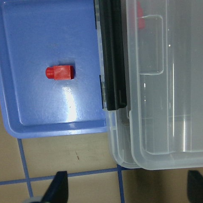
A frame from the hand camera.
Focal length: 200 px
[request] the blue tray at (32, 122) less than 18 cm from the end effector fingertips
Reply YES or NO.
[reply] NO
